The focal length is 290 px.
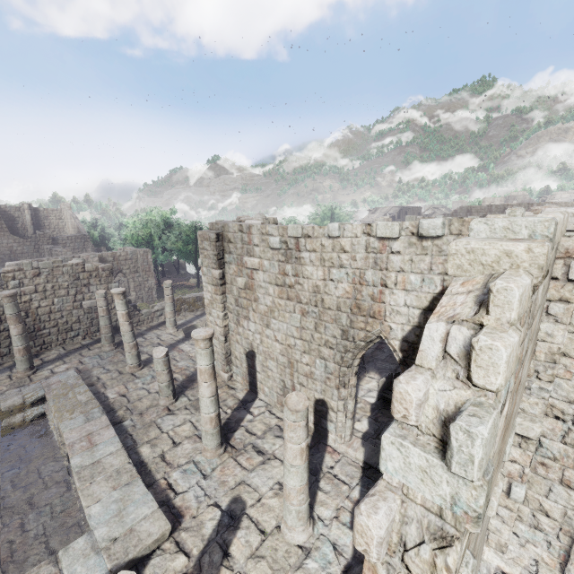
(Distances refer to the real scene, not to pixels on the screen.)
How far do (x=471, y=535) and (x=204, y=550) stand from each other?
626 cm

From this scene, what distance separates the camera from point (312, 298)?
8820 mm

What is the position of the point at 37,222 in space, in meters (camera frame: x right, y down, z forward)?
(-39.95, -10.26, 45.91)

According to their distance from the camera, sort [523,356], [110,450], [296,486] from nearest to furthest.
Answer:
[523,356] < [296,486] < [110,450]

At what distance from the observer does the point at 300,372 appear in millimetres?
9758

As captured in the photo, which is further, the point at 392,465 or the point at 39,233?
the point at 39,233

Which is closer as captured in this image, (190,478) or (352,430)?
(190,478)

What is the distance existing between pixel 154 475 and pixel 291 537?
421 centimetres

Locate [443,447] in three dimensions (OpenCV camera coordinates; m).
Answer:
(1.21, 1.24, 2.22)

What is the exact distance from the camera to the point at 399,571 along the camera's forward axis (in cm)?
215

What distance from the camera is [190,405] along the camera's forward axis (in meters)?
11.1

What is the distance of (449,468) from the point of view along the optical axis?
1.97 meters

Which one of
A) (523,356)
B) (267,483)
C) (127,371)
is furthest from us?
(127,371)

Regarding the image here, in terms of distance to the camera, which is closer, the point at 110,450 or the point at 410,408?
the point at 410,408

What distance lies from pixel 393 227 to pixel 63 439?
12402mm

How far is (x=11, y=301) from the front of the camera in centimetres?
1264

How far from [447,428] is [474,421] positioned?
363 mm

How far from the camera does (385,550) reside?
85.8 inches

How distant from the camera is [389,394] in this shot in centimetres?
1113

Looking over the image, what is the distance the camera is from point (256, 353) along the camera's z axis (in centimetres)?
1123

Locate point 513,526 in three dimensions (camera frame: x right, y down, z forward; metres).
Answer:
(4.53, 4.80, 5.74)

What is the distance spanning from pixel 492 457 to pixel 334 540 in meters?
5.72

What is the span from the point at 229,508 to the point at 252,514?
0.63 meters
